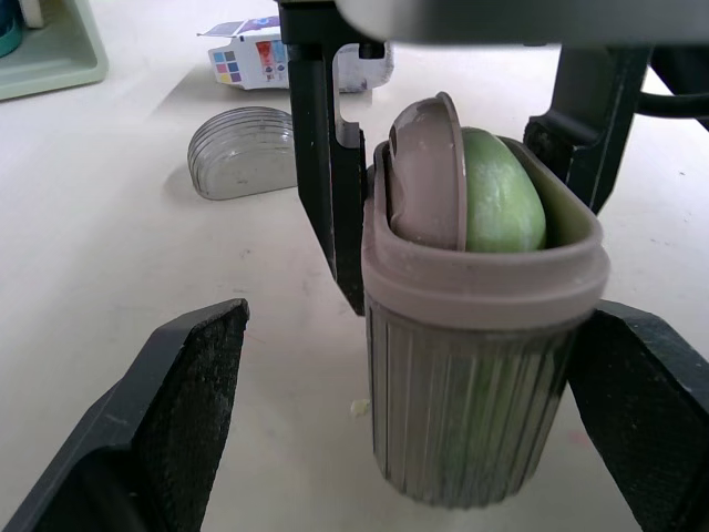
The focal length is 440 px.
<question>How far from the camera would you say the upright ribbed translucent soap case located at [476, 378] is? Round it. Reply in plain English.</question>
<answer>The camera is 3 inches from the upright ribbed translucent soap case located at [476, 378].</answer>
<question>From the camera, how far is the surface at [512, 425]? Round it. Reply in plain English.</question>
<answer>Roughly 3 inches from the viewpoint.</answer>
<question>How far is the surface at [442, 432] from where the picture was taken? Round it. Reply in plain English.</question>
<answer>Maybe 3 inches.</answer>
